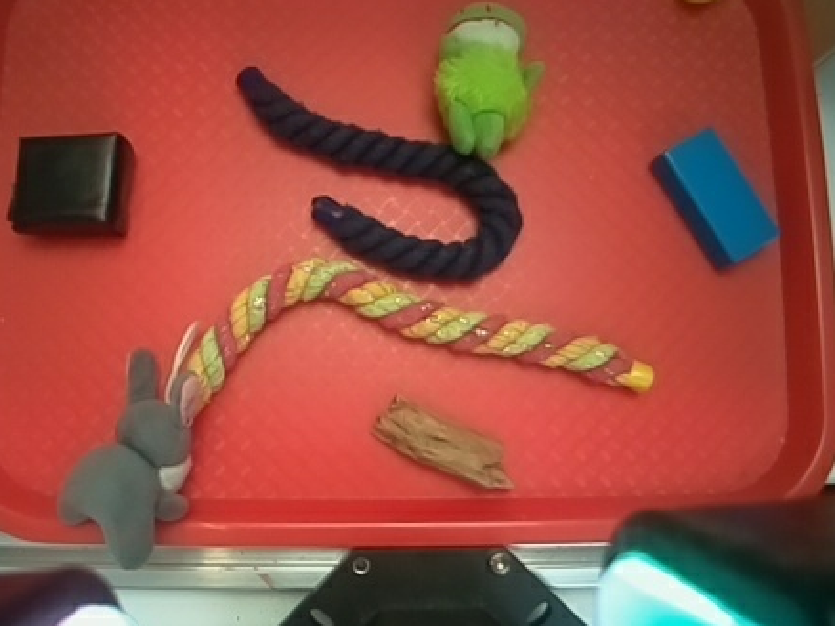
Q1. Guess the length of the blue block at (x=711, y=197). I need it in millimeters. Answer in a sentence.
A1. From one end to the other, the blue block at (x=711, y=197) is roughly 60 millimeters.

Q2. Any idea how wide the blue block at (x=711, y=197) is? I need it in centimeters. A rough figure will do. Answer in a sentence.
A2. The blue block at (x=711, y=197) has a width of 3 centimeters.

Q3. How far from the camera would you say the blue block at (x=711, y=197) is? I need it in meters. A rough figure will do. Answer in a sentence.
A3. The camera is separated from the blue block at (x=711, y=197) by 0.28 meters.

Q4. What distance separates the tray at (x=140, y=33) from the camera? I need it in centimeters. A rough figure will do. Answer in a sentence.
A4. The tray at (x=140, y=33) is at a depth of 29 centimeters.

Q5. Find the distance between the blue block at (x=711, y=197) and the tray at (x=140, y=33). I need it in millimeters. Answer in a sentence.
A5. The blue block at (x=711, y=197) and the tray at (x=140, y=33) are 276 millimeters apart.

